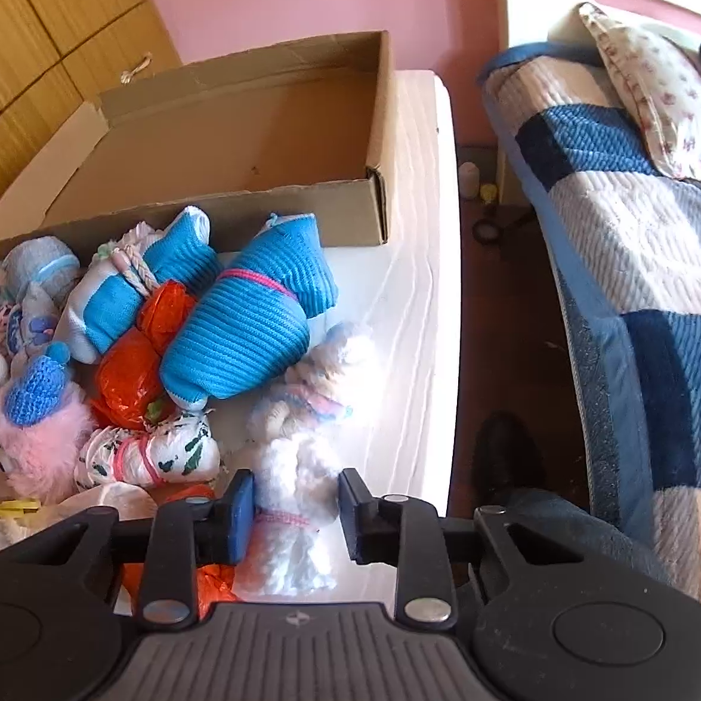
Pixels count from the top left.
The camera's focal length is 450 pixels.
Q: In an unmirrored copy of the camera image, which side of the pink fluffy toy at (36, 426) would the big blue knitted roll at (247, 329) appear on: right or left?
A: right
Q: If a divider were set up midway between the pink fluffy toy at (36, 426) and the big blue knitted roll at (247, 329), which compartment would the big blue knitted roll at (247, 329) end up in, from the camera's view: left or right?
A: right
